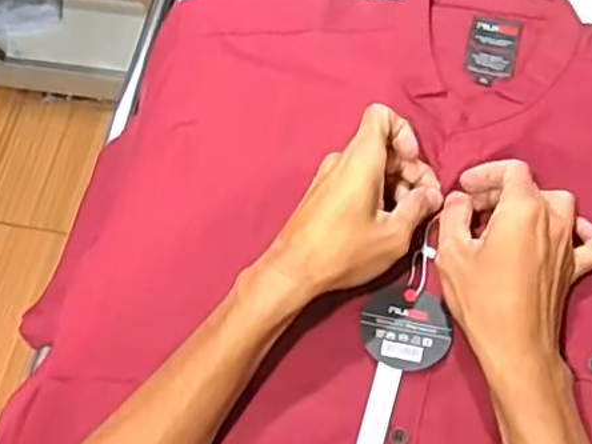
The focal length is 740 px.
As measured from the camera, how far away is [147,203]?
534 mm

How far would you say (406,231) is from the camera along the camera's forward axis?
0.47m

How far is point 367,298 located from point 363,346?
34 mm

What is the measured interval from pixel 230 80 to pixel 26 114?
1.33 meters

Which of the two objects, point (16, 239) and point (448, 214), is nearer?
point (448, 214)

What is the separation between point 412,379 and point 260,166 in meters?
0.20

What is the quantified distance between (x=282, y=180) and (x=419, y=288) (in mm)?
135

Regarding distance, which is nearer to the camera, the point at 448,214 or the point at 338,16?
the point at 448,214

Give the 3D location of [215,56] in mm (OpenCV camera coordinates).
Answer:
(-62, -126, 569)

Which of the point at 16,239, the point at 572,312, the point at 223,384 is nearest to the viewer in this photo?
the point at 223,384

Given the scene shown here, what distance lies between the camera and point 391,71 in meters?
0.58

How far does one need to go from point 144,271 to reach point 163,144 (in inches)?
3.68

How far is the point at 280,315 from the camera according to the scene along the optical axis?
1.426ft

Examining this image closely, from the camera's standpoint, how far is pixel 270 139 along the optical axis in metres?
0.56

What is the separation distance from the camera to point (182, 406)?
0.42 metres

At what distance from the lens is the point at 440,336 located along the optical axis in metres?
0.48

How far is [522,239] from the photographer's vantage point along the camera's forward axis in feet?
1.45

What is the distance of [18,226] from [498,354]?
1428 mm

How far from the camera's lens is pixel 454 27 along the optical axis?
22.87 inches

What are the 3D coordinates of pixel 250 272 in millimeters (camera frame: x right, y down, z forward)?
(-28, 31, 455)

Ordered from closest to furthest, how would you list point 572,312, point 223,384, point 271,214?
point 223,384 < point 572,312 < point 271,214

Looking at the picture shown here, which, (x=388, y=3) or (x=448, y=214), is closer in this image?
(x=448, y=214)

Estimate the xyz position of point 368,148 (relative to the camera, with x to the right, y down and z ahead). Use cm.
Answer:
(4.7, -4.7, 47.5)
